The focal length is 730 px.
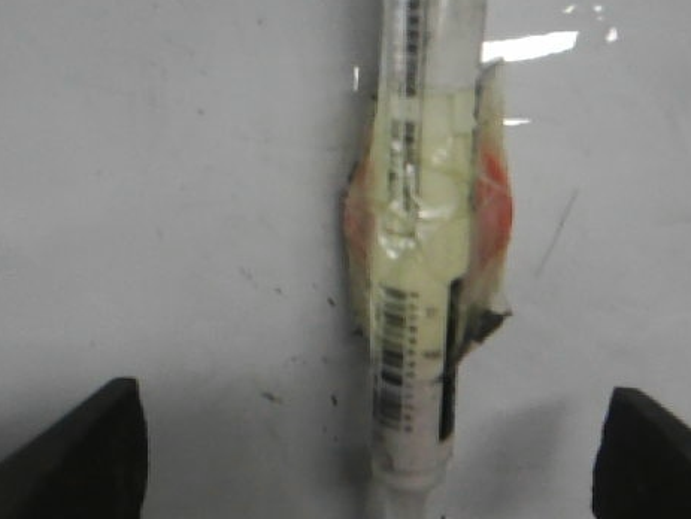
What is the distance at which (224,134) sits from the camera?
12.5 centimetres

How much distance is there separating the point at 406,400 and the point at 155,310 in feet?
0.161

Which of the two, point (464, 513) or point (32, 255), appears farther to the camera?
point (464, 513)

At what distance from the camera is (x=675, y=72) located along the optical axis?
12.8cm

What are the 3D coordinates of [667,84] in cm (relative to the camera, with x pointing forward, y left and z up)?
(12.9, -5.8, 3.1)

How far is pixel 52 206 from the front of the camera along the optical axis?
0.127 m

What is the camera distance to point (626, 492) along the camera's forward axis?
0.104 m

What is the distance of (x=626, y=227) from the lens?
0.449 feet

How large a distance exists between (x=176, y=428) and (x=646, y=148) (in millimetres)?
101

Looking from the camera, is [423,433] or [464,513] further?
[464,513]

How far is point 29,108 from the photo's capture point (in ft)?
0.398

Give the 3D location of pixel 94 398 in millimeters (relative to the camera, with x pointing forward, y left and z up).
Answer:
(105, 35, -19)

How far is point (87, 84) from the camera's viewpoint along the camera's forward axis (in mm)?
121

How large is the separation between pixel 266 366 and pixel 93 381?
0.101 feet

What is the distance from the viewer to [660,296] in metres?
0.142

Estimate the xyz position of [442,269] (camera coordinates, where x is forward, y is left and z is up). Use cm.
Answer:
(10.7, -1.4, -0.1)

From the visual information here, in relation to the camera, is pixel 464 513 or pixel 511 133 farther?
pixel 464 513

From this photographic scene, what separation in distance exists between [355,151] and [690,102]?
61 mm

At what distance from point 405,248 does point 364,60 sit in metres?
0.037

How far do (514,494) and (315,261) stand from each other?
0.066 m

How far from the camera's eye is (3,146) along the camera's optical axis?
4.84 inches
